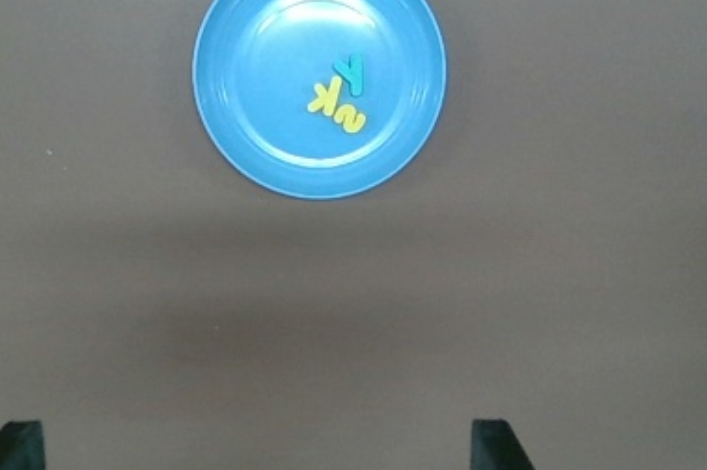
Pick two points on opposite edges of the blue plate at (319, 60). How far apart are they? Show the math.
True span ~ 19.6 cm
Edge pixels: (194, 71), (444, 71)
Span in the image = 444 - 194 = 250 px
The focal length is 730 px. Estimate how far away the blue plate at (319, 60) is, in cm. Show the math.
Distance = focal length * true span / span in the image = 730 * 19.6 / 250 = 57.2 cm
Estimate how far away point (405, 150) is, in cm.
58.0
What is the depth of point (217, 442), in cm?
63.8
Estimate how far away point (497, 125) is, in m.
0.600
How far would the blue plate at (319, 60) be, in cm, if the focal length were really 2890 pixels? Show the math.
Distance = focal length * true span / span in the image = 2890 * 19.6 / 250 = 226.6 cm
